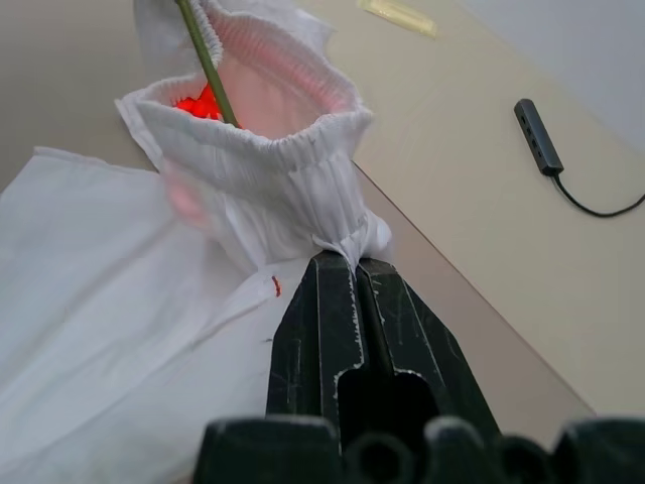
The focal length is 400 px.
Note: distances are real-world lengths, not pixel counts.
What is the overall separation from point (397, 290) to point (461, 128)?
48.0cm

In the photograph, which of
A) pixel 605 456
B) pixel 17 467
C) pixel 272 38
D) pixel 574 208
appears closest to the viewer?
pixel 605 456

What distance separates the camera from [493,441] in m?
0.053

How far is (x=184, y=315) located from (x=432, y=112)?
0.391 metres

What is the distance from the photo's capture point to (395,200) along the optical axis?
0.399m

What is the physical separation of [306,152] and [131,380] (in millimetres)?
216

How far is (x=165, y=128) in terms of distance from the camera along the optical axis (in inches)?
4.52

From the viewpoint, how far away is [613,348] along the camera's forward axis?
0.379 metres

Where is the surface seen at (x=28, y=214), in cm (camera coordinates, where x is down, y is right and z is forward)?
(-1.9, -20.2, 27.6)

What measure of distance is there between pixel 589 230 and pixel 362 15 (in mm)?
416

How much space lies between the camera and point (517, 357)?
1.131ft

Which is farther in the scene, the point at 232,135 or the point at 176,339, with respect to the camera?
the point at 176,339

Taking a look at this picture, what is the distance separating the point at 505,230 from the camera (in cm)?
42.2

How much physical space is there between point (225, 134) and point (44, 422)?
21.8cm

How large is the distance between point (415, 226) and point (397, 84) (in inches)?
8.59

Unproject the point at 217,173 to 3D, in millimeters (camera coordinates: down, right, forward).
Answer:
(-19, -28, 111)

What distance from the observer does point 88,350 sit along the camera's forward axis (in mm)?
241

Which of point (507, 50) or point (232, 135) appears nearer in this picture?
point (232, 135)

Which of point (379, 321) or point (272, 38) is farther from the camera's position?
point (272, 38)

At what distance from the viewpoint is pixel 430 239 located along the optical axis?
1.270 feet

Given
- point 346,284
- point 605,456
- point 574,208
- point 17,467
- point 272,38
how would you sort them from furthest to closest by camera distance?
point 574,208
point 17,467
point 272,38
point 346,284
point 605,456

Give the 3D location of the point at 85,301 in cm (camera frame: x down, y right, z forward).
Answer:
(3.9, -15.0, 25.5)

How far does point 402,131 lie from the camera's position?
0.459 m
